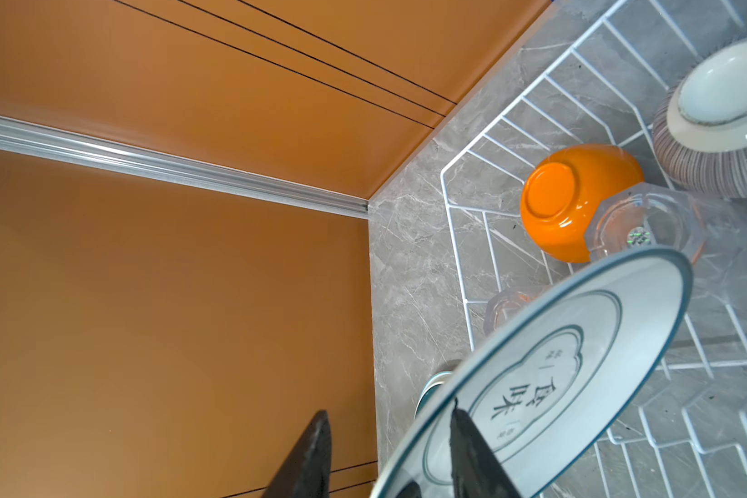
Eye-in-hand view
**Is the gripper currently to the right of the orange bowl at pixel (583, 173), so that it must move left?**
No.

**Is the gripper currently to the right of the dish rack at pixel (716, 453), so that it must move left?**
No.

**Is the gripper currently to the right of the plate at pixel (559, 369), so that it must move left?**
No.

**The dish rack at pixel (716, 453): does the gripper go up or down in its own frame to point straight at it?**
Down.

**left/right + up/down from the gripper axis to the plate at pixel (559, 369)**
79 millimetres right, 21 millimetres down.

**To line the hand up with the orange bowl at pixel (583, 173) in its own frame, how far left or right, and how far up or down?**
179 millimetres right, 22 millimetres up.

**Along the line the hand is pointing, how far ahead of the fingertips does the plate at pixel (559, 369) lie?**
About 40 millimetres.

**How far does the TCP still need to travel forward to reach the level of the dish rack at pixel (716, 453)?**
About 82 millimetres.

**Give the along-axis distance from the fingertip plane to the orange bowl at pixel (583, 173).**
About 214 millimetres.

